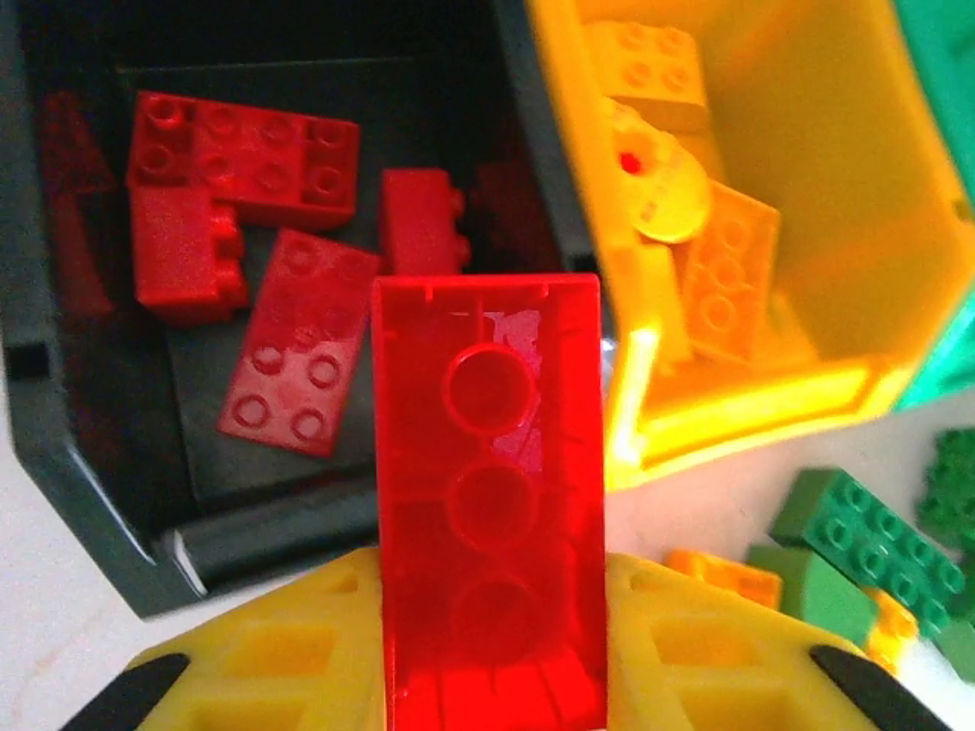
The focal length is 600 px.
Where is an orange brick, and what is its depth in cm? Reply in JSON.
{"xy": [750, 582], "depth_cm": 19.8}
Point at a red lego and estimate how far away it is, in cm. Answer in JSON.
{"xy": [489, 425], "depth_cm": 8.0}
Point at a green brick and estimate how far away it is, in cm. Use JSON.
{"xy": [820, 597], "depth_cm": 19.2}
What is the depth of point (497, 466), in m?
0.079
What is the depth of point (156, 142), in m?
0.174
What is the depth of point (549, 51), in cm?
14.7
